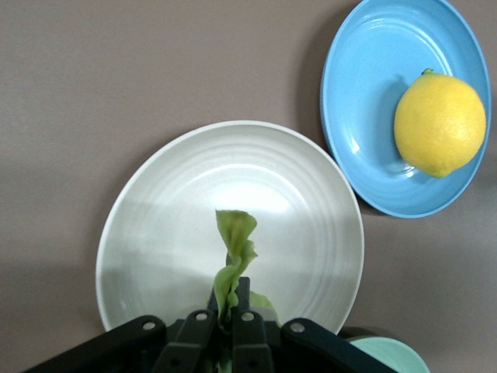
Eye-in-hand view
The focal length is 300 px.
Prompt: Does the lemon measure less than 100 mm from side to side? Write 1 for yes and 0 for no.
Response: 1

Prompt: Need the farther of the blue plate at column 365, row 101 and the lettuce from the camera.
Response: the blue plate

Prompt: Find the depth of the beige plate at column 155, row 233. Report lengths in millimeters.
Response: 202 mm

